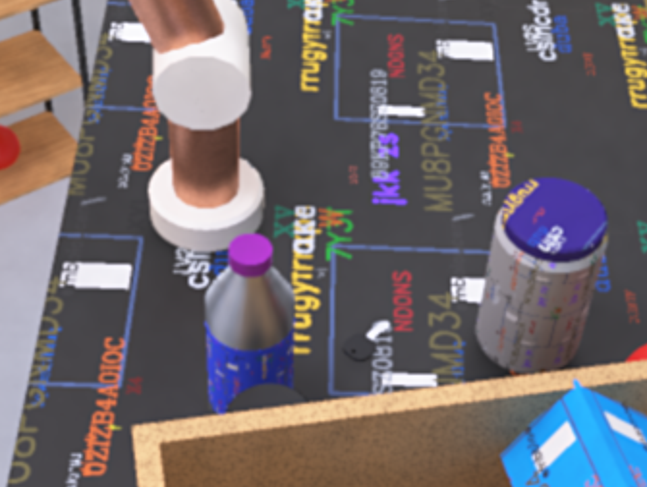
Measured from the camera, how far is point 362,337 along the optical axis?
1116 mm

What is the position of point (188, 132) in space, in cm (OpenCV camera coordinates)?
(-10.9, -9.0, 110.7)

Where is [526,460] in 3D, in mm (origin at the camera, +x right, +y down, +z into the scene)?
(125, 134, 820)

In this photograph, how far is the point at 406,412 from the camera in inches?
31.45

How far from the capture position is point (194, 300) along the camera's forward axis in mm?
1141

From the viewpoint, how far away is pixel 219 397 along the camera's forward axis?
102.4cm

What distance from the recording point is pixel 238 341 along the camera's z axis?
3.158ft

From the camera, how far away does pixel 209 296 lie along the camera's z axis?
0.972m

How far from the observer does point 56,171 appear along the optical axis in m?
2.497

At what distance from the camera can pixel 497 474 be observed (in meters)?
0.868

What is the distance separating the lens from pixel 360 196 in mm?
1235
